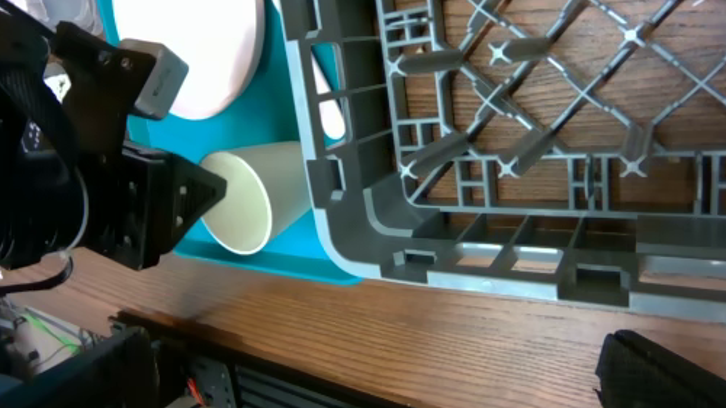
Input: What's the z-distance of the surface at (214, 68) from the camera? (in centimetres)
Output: 41.9 centimetres
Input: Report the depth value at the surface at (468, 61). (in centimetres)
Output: 29.5 centimetres
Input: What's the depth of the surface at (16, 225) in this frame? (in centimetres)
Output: 22.6 centimetres
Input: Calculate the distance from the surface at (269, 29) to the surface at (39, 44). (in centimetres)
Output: 20.5 centimetres
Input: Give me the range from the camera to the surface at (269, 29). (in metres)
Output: 0.378 metres
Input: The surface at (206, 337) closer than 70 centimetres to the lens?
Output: yes
